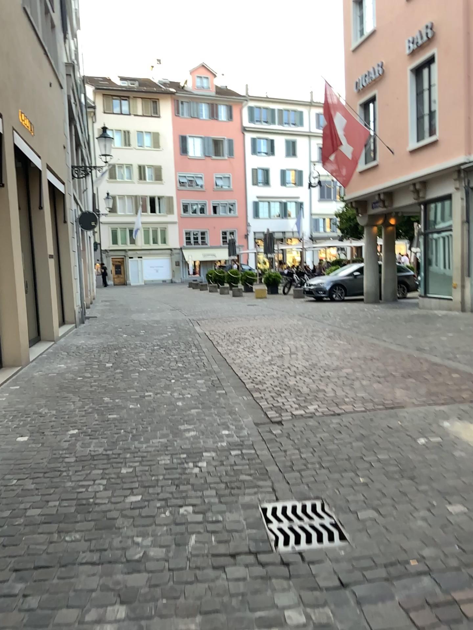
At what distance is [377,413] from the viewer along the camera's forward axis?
4.55 meters

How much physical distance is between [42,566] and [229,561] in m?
0.84

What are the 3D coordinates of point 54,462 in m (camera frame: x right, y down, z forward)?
(-1.26, 1.07, 3.64)

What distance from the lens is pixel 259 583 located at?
2215mm

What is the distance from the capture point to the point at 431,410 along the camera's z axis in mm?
4496

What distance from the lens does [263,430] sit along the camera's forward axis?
169 inches

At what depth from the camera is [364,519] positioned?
276 centimetres

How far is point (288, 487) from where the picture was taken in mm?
3207

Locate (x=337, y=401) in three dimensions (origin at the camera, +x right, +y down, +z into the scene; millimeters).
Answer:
(961, 878, 4949)

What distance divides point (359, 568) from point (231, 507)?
858mm

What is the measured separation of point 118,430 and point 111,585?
86.1 inches

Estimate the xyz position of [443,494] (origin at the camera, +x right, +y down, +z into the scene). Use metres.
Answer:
(1.17, 1.05, 2.96)

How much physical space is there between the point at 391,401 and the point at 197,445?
195cm

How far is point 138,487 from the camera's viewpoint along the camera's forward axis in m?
3.21

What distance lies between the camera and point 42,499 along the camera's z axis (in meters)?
3.03

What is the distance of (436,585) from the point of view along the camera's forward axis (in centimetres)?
215
